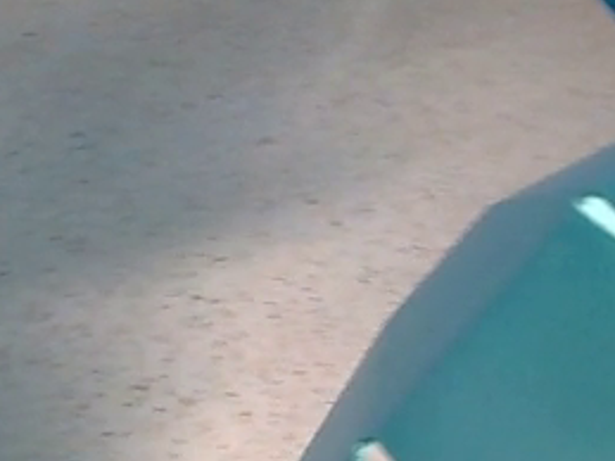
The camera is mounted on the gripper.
> Say which is nearer to the lens: the spot at column 333, row 127 or the spot at column 165, row 200.
the spot at column 165, row 200
> Estimate the camera's range to the spot at column 606, row 8.
78.9 centimetres
> Am I right that the spot at column 585, row 29 is closer to the camera than the spot at column 231, row 150, or not? Answer yes or no.
no
> Find the distance between the spot at column 89, row 210 and the camera.
44.0 centimetres
